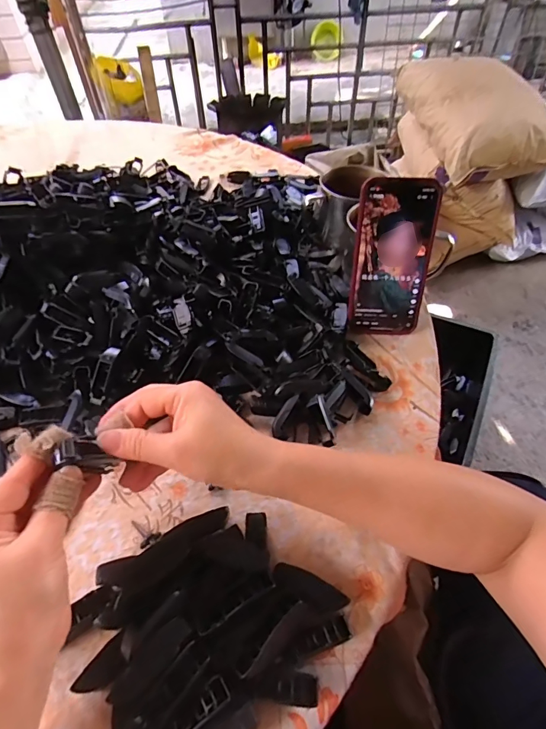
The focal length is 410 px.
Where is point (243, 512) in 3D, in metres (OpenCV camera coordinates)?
(-0.025, 0.123, 0.341)

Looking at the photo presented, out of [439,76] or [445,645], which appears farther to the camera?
[439,76]

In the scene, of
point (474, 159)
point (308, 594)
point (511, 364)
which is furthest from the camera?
point (511, 364)

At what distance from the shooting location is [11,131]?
808 millimetres

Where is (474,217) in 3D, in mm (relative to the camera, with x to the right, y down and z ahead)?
(662, -481, 1338)

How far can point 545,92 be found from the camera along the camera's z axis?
59.19 inches

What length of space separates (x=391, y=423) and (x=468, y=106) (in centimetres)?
118.8

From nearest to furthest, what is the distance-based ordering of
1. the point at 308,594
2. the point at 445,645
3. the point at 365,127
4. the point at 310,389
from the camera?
1. the point at 308,594
2. the point at 310,389
3. the point at 445,645
4. the point at 365,127

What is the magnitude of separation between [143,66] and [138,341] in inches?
72.82

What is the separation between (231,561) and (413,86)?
5.064ft

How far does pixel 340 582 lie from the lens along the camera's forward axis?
1.006ft

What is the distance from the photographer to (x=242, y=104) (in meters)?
1.727

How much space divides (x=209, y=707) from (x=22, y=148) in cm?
91.0

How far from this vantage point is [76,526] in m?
0.332

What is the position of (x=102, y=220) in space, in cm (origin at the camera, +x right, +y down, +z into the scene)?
(-19.1, -16.1, 45.5)

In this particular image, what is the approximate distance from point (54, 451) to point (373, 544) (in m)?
0.244

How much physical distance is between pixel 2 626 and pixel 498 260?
1.647 metres

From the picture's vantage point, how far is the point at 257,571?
0.286 metres

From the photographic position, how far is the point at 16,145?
0.772m

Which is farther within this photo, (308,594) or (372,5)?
(372,5)

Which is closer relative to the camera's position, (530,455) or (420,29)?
(530,455)

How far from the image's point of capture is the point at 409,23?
1.529 m

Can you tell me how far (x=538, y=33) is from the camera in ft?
4.559
